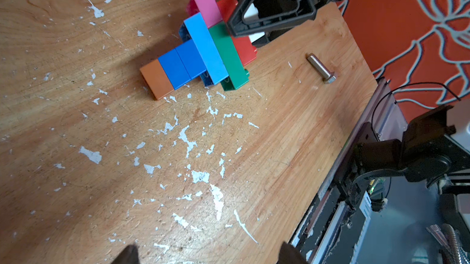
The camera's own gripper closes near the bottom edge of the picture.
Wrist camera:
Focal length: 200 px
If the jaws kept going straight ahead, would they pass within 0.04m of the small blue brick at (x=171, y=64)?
No

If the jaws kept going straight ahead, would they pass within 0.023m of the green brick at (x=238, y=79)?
No

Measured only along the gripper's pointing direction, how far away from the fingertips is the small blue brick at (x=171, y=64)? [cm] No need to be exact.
Roughly 16cm

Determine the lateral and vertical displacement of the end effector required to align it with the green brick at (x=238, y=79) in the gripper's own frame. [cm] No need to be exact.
4cm right, 4cm up

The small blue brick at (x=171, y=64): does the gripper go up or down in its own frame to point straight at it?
Up

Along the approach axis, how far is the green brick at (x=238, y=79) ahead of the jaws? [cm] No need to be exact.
Roughly 17cm

